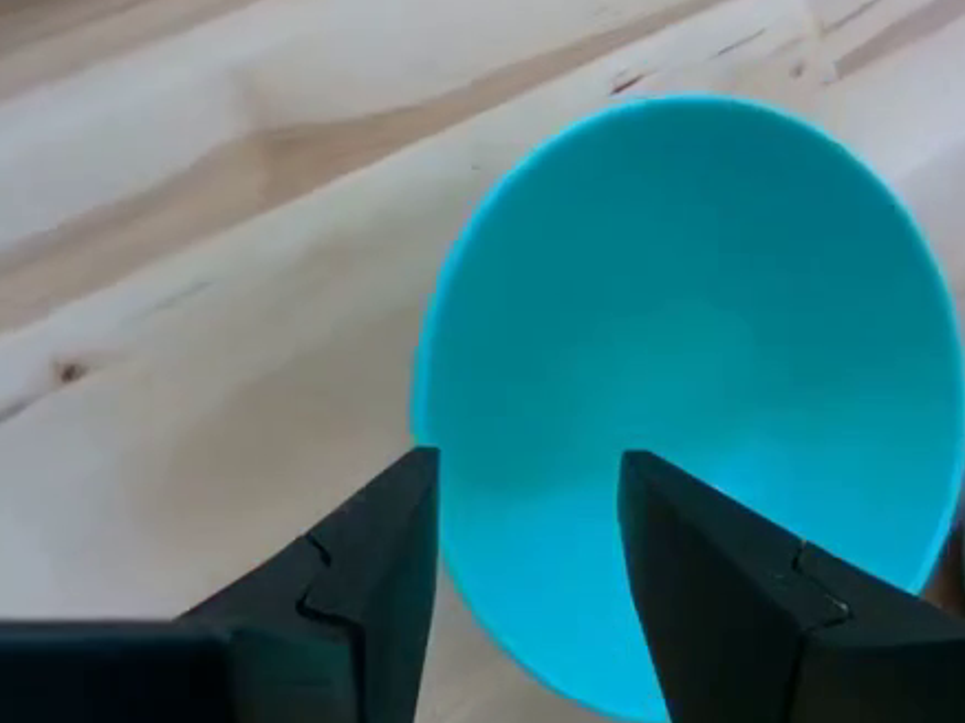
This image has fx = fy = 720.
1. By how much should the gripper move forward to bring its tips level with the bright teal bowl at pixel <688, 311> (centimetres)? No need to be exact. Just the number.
12
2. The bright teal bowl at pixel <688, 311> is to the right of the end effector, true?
yep
